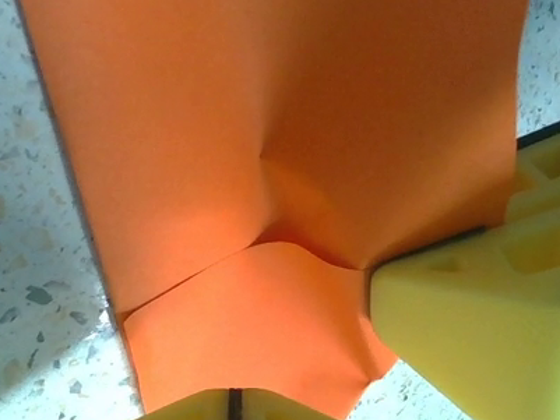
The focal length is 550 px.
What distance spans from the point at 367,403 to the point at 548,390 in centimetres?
10.0

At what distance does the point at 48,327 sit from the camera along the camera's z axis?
9.6cm

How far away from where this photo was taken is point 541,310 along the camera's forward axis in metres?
0.079

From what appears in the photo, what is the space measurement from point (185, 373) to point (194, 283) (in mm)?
21

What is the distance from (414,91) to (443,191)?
0.72 inches

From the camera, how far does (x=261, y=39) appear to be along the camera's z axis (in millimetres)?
102

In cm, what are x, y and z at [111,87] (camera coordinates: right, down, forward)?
(-2.9, -2.1, 9.2)

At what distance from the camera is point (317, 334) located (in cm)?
13.3

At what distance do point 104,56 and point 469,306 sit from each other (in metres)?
0.073

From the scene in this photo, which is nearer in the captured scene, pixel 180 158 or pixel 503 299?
pixel 503 299

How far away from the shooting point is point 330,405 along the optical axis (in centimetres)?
14.3

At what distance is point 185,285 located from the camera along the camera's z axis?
0.113 meters

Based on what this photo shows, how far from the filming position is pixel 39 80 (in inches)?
3.37

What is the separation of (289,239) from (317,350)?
31 mm

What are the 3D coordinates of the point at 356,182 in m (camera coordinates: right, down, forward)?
(0.014, -0.005, 0.103)

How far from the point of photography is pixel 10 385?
93 millimetres

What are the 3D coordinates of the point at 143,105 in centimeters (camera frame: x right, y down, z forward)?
(-2.5, -1.9, 9.7)

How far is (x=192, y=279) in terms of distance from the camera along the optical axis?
11.4 centimetres

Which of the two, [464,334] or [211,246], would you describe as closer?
[464,334]

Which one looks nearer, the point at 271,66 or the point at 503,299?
the point at 503,299

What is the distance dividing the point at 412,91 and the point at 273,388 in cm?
7.9
